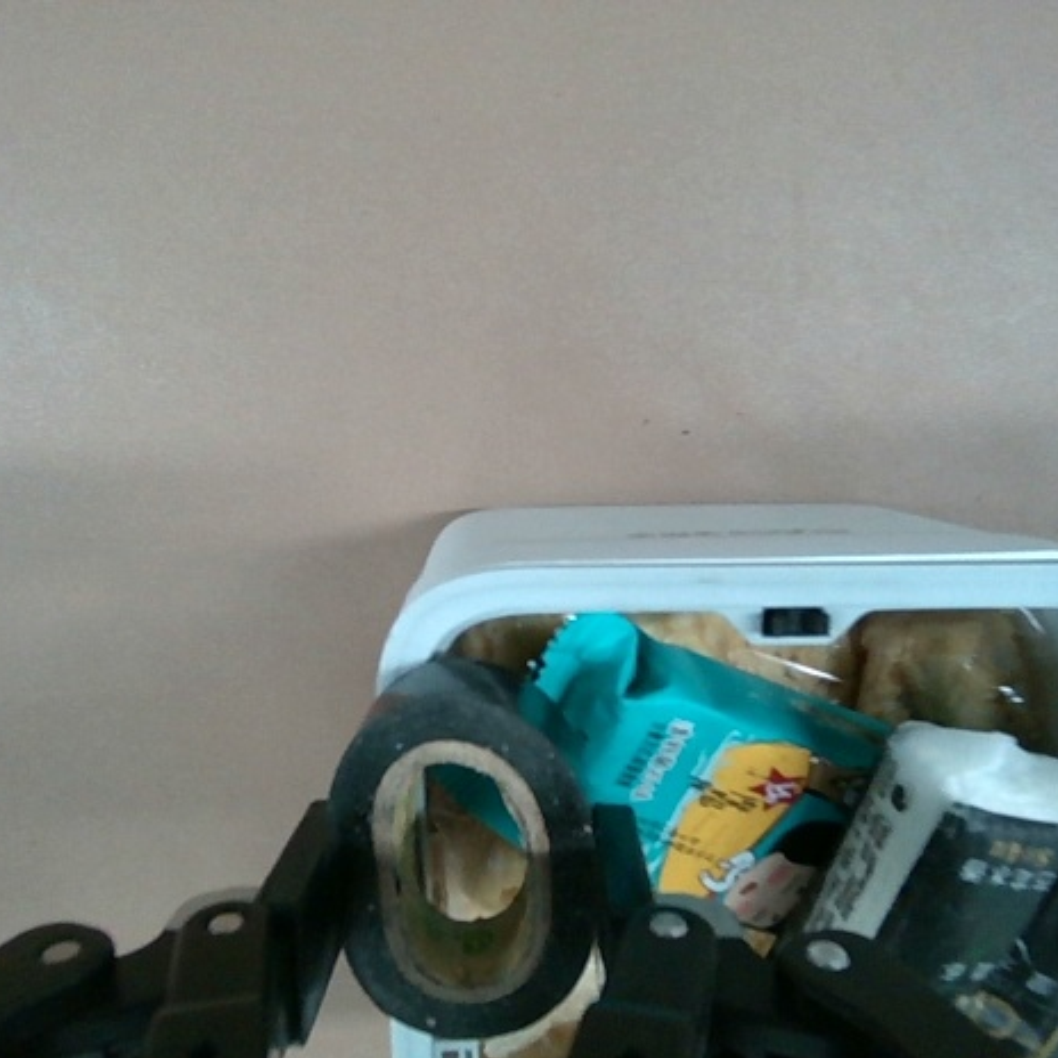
the black tape roll long side (m): 0.06
the black tape roll width, estimated (m): 0.04
